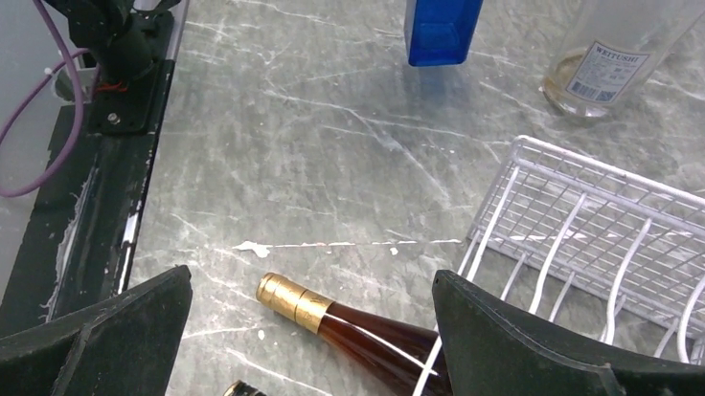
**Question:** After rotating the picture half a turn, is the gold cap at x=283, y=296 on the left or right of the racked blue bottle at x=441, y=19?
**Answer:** right

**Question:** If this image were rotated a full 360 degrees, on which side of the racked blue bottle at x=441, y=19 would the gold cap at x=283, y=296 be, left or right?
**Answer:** left

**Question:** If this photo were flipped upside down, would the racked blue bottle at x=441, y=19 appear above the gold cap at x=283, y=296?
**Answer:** no

